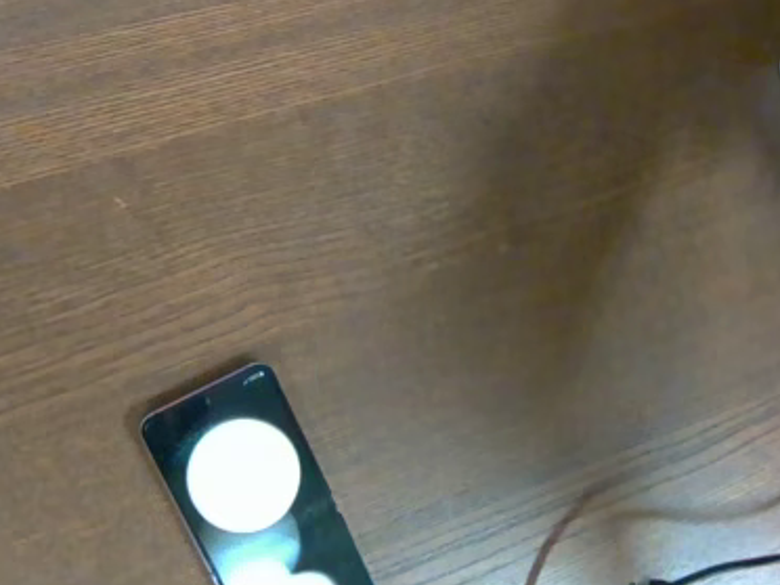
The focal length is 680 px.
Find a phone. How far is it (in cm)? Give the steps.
Pixel: (223, 439)
Opposite edges: (206, 566), (335, 504)
Size in pixels = √((335 - 206)² + (566 - 504)²) = 143 px
Physical size ≈ 7.0 cm
Distance = focal length · physical size / size in pixels = 680 · 7.0 / 143 = 33.3 cm
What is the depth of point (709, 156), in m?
0.426
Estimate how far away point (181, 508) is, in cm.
32.8
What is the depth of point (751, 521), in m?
0.431
